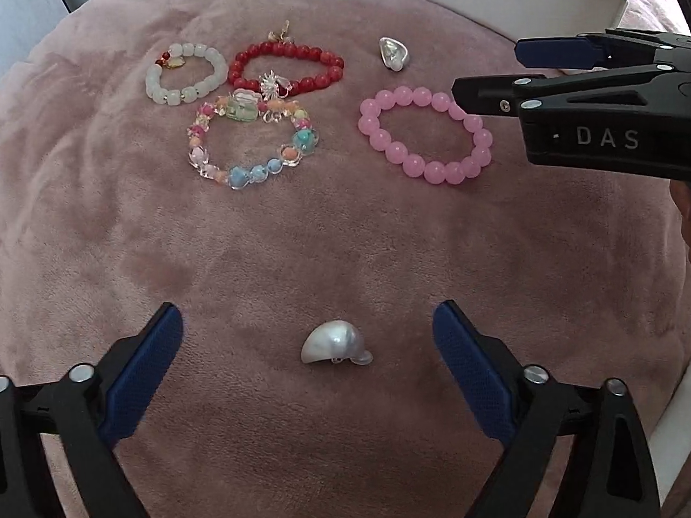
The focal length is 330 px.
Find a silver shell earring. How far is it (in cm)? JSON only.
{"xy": [335, 345], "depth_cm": 12.0}
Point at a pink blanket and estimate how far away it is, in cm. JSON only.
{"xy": [96, 252], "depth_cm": 14.8}
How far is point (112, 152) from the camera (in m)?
0.179
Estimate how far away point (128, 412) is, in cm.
6.6
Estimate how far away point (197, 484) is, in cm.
9.3
